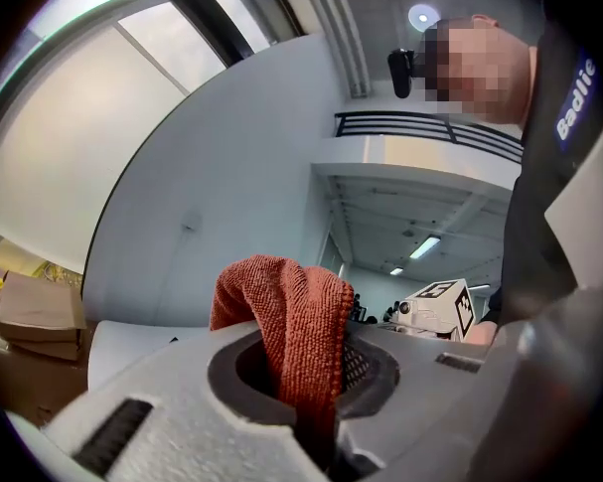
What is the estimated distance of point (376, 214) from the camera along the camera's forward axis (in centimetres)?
237.9

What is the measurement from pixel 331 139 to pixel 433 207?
64.18 inches

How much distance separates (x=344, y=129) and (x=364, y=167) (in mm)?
953

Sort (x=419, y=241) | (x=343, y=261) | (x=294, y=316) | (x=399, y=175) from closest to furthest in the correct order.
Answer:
(x=294, y=316) < (x=399, y=175) < (x=419, y=241) < (x=343, y=261)

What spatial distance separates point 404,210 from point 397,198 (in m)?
0.300

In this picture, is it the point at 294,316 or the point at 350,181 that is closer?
the point at 294,316

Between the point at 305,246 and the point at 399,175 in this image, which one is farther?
the point at 305,246

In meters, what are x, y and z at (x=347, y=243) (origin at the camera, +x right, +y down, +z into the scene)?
(1.248, 0.081, 3.993)

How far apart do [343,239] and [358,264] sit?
6.286 ft

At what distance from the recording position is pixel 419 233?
2.276 m

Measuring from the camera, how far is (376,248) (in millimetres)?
3749

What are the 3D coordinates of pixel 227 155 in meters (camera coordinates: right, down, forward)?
(-0.400, -0.469, 0.704)

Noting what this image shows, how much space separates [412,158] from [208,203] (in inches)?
64.06

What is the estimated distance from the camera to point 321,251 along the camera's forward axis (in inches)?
92.82

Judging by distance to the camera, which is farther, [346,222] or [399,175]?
[346,222]

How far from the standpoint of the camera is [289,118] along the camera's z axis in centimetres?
106.2

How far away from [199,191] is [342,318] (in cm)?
79.8

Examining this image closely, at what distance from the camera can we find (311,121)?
1355 mm

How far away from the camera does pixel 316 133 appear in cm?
150.3

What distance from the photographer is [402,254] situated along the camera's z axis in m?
3.467

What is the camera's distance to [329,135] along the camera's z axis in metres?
1.819

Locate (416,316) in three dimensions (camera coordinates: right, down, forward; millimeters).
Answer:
(148, 97, 153)

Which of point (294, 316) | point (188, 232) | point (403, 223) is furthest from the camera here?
point (403, 223)
